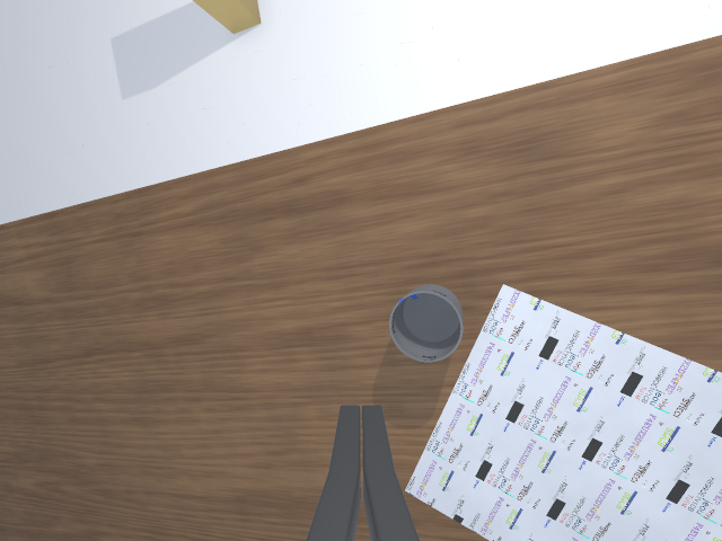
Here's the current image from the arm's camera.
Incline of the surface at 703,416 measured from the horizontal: 0°
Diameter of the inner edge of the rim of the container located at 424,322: 5.0 cm
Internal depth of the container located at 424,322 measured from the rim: 4.0 cm
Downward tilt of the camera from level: 71°
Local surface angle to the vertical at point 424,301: 90°
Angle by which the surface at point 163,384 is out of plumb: 90°
